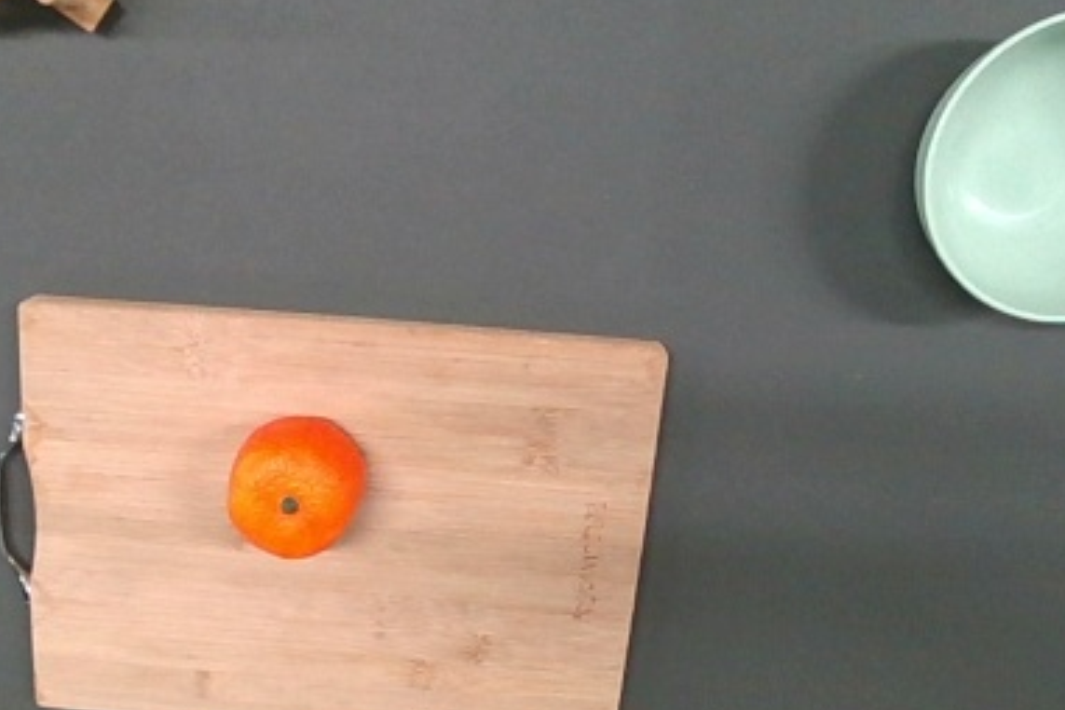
Q: Between the wooden cutting board near column 465, row 616 and the bright orange near column 297, row 476, which is tinier in actual size?
A: the bright orange
Q: For a robot that picked up the wooden cutting board near column 465, row 616, which way would it carry it to reach the bright orange near column 297, row 476, left or right in the frame?
A: left
Q: Measured from the bright orange near column 297, row 476, is the wooden cutting board near column 465, row 616 up or down in the camera frame?
A: down
